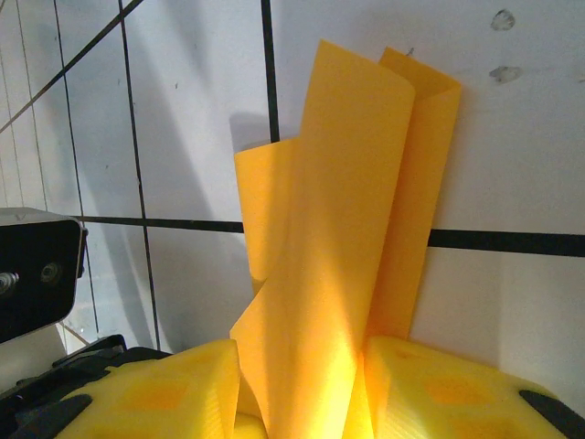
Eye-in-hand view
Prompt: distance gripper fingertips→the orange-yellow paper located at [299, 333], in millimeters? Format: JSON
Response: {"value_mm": 8}

